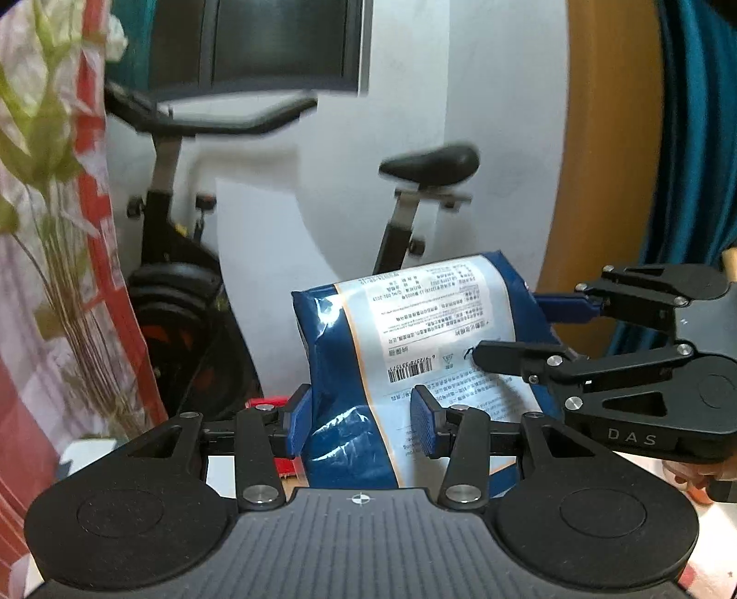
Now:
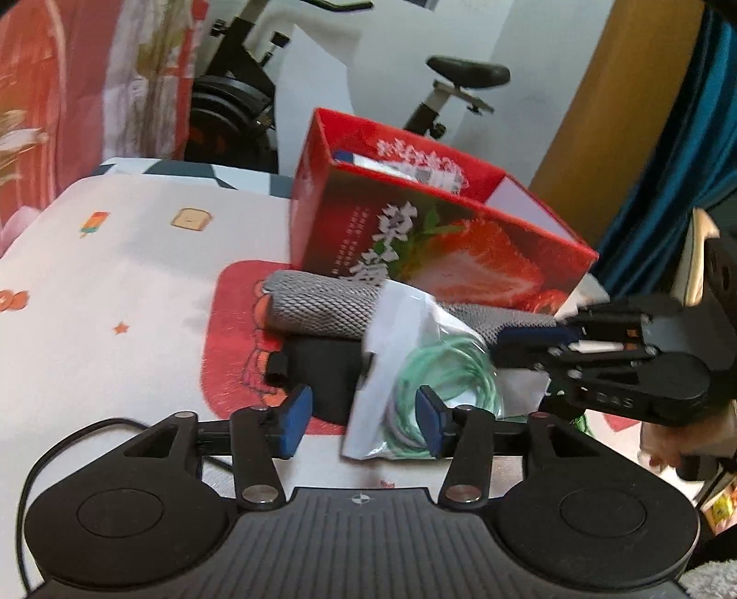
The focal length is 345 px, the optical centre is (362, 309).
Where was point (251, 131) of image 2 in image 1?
[212, 319]
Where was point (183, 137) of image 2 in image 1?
[142, 352]
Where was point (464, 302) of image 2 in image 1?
out of view
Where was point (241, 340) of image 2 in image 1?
out of view
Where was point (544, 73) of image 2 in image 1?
[514, 135]
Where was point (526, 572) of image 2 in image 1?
on the gripper
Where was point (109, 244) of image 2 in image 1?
out of view
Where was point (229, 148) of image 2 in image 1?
[196, 340]
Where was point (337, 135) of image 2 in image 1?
hidden
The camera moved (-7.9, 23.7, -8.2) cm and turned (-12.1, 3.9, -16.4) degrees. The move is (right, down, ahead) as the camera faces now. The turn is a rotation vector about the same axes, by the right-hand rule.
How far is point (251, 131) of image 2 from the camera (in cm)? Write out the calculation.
Same point in image 1: (212, 319)
Lens distortion: too large to triangulate
Depth by eye ≈ 81.1 cm
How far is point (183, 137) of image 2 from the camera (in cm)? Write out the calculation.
Same point in image 1: (142, 352)
Lens distortion: too large to triangulate
Depth by eye ≈ 67.8 cm
